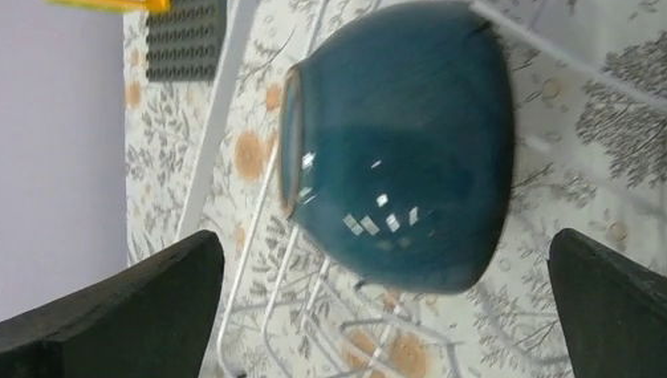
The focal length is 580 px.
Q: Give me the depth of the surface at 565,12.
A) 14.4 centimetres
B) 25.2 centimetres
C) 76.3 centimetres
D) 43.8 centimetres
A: B) 25.2 centimetres
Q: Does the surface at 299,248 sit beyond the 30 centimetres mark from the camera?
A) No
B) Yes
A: B) Yes
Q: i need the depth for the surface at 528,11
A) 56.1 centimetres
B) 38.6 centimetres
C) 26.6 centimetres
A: C) 26.6 centimetres
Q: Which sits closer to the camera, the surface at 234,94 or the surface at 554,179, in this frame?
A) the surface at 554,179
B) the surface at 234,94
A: A) the surface at 554,179
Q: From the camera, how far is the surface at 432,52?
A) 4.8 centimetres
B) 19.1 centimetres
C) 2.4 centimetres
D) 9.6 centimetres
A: B) 19.1 centimetres
